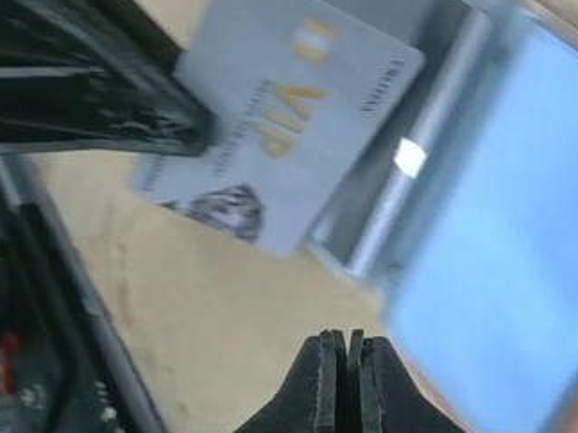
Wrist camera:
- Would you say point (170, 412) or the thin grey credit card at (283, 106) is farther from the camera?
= point (170, 412)
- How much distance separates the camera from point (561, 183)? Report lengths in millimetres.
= 173
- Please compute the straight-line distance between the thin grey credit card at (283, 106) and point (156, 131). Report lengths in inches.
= 1.3
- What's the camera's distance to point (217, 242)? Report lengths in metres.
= 0.322
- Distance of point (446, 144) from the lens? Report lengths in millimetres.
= 201
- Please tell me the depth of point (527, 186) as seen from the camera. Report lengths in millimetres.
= 181
